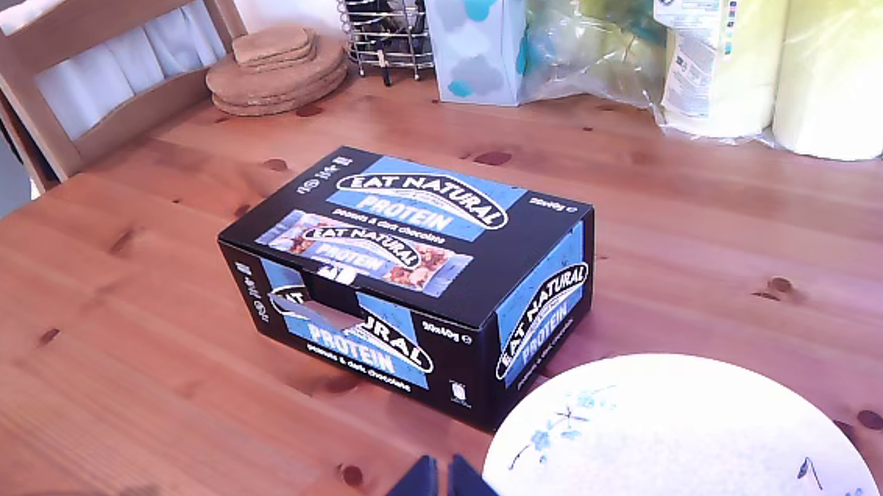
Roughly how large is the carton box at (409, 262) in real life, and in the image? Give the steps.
Actual span ≈ 24.5 cm
Opposite edges: (265, 201), (568, 330)
Span in the image = √((568 − 265)² + (330 − 201)²) = 329 px
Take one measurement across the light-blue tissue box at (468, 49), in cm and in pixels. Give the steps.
Actual span ≈ 10.5 cm
Opposite edges: (435, 51), (525, 47)
Span in the image = √((525 − 435)² + (51 − 47)²) = 90 px
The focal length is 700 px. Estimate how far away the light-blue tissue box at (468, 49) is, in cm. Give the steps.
Depth = focal length × actual span / span in the image = 700 × 10.5 / 90 = 81.7 cm
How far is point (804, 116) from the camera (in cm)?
60.9
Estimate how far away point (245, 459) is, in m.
0.47
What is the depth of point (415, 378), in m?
0.46
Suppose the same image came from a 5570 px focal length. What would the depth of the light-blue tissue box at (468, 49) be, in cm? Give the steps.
Depth = focal length × actual span / span in the image = 5570 × 10.5 / 90 = 649.8 cm
